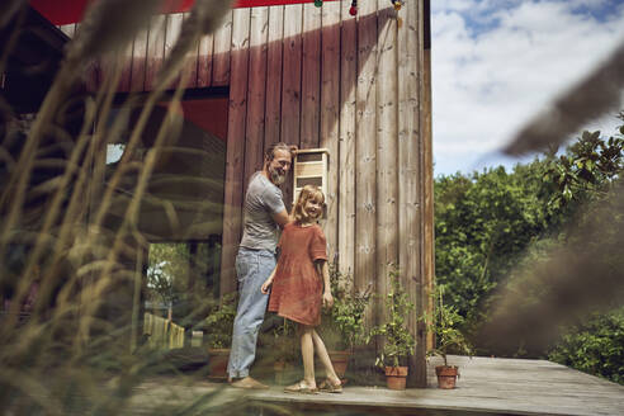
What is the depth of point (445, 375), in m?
3.30
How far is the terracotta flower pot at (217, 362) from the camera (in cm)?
336.1
